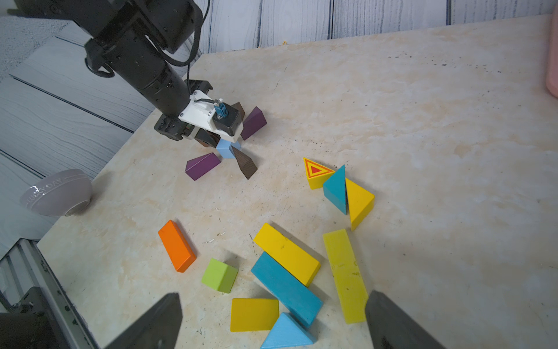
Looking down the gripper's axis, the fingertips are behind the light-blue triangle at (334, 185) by 160 millimeters.
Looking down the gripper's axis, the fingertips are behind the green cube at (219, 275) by 106 millimeters.
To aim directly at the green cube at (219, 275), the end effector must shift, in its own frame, down.
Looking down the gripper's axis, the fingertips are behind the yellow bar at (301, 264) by 105 millimeters.
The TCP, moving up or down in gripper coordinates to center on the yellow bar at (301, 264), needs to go 93 millimeters down.
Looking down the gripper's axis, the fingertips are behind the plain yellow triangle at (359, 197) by 140 millimeters.
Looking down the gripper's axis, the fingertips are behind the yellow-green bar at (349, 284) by 78 millimeters.
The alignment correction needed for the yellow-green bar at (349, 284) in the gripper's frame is 77 millimeters to the right and 90 millimeters down.
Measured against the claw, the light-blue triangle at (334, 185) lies right.
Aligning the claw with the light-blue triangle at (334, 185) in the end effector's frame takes 73 millimeters to the right and 24 millimeters down.
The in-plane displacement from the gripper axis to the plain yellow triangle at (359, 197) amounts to 98 millimeters to the right and 27 millimeters down.
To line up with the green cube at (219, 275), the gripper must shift left.
